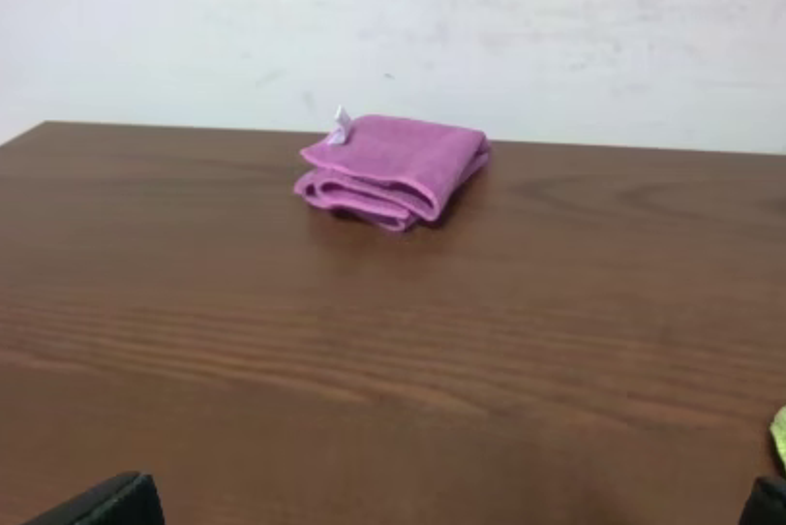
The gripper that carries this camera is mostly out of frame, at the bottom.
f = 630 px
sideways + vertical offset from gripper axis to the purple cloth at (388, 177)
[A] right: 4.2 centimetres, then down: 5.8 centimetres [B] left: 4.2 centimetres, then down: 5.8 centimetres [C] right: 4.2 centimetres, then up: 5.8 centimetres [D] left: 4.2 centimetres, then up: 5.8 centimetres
[B]
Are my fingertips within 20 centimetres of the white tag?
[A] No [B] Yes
[A]
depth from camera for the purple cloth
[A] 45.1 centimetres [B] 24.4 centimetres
[A]
